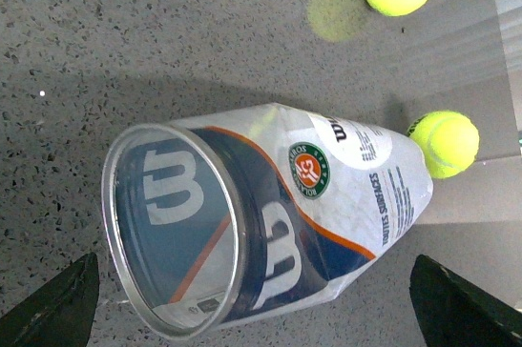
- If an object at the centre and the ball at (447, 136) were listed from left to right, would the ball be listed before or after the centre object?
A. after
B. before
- A.
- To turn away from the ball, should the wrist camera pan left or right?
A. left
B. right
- A.
